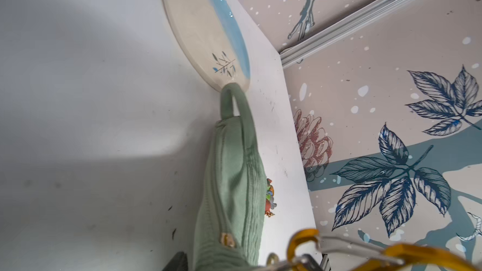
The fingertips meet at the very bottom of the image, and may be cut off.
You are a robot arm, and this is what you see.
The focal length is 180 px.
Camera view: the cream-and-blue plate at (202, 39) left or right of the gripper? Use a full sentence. Aligning the TCP with the cream-and-blue plate at (202, 39) requires a shift to the left.
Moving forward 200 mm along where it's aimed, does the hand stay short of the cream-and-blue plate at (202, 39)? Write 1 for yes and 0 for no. 1
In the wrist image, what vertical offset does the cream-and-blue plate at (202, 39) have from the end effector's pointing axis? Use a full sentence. The vertical component of the cream-and-blue plate at (202, 39)'s offset from the gripper axis, in the wrist image, is 111 mm up.
